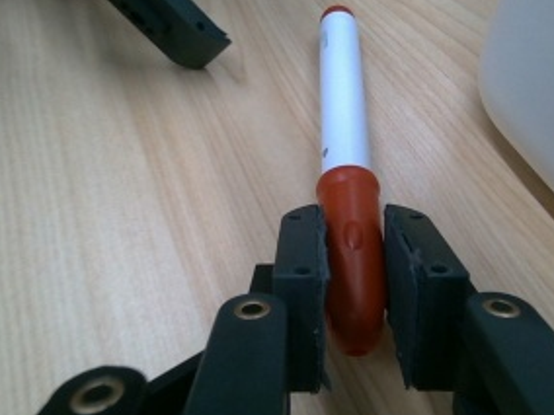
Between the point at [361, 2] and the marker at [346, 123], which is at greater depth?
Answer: the point at [361, 2]
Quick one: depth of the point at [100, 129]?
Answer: ~0.155 meters
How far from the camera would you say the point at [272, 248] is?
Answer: ~0.125 meters
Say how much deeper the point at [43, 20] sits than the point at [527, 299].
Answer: ~0.084 meters
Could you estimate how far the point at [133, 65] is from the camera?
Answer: ~0.173 meters
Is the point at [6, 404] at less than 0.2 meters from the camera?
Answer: yes
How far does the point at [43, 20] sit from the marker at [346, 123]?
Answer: ~0.151 meters
